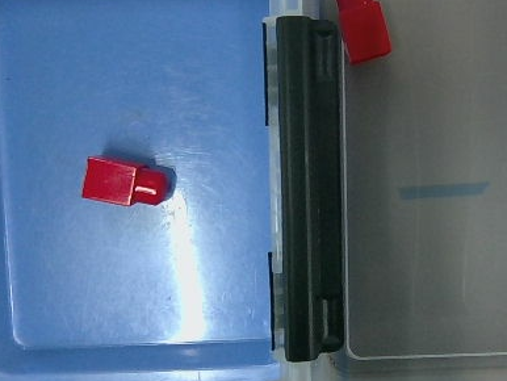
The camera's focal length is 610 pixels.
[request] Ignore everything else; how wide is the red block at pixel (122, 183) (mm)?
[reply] I'd say 31 mm.
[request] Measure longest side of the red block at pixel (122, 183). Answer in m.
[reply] My estimate is 0.059 m.
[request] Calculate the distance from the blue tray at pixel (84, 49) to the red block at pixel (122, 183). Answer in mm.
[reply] It comes to 111 mm.
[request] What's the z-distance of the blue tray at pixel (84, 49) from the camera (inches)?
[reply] Approximately 18.5 in.
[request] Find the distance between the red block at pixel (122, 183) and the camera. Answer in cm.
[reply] I'd estimate 45.1 cm.
